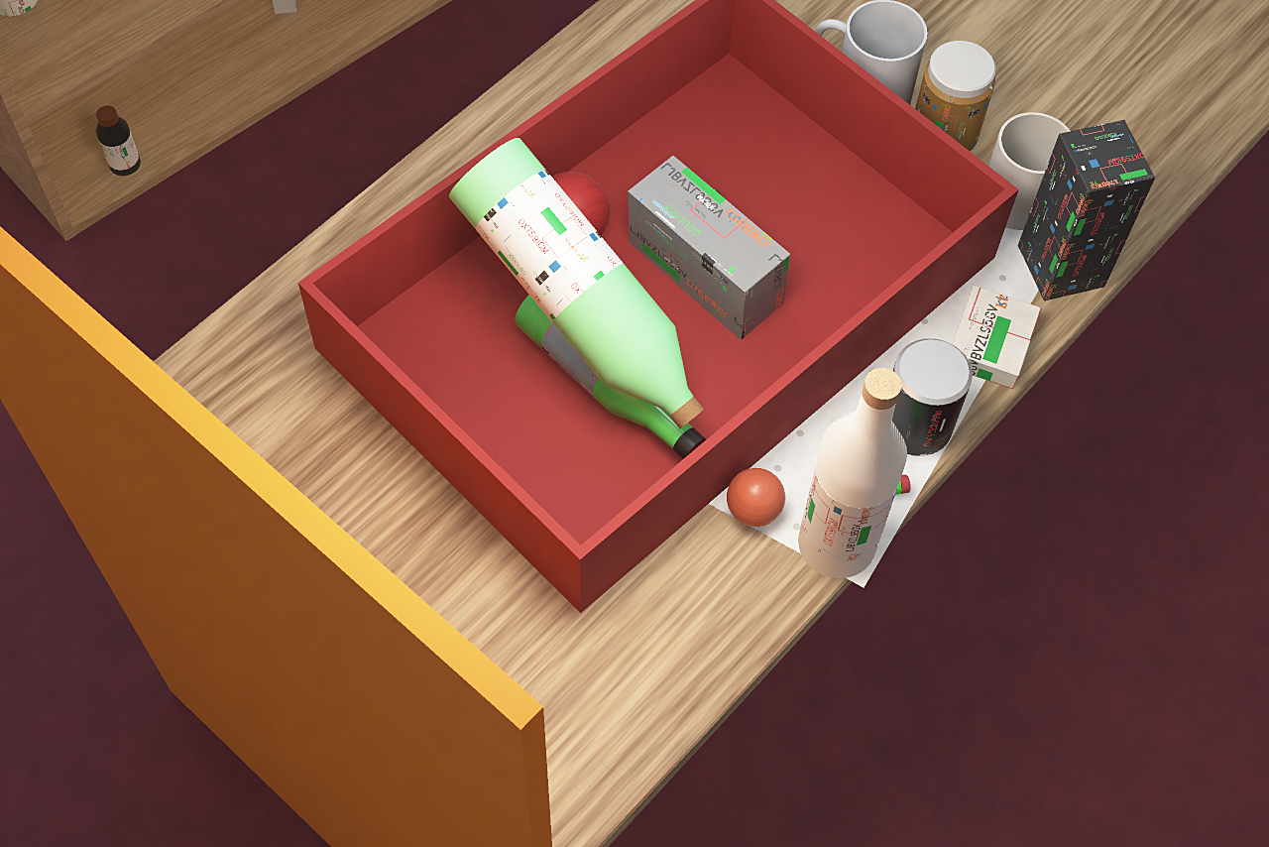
Estimate the camera's range to the box @ (995, 334). [cm] Reply in plain English.
Looks like 177 centimetres.
Estimate the camera's range to the bottle @ (855, 482). [cm] Reply in plain English.
Looks like 150 centimetres.
Estimate the camera's range to the can @ (930, 394). [cm] Reply in plain English.
Looks like 164 centimetres.
Estimate the camera's range to the spot at (947, 126). [cm] Reply in plain English.
Looks like 187 centimetres.
Estimate the camera's range to the spot at (369, 352). [cm] Reply in plain English.
Looks like 164 centimetres.
Estimate the camera's range to the ball @ (755, 497). [cm] Reply in plain English.
Looks like 165 centimetres.
The spot at (648, 184) is how far from the camera in cm? Reply in plain English.
Estimated at 177 centimetres.
